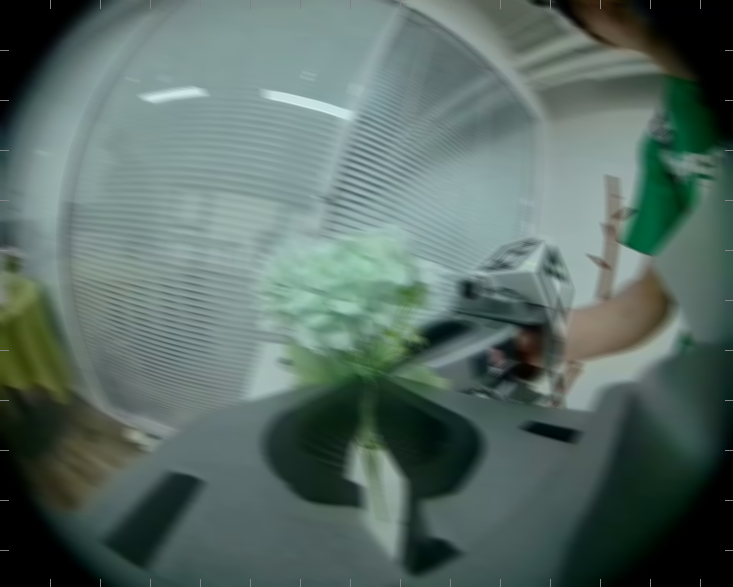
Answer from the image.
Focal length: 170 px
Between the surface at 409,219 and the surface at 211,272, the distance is 61 cm.
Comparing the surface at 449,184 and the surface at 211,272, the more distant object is the surface at 449,184.
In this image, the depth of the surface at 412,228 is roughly 55 cm.
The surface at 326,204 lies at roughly 41 cm from the camera.
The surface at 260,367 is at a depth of 38 cm.
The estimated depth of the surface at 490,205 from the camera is 66 cm.
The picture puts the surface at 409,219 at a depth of 54 cm.
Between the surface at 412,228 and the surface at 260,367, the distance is 61 cm.
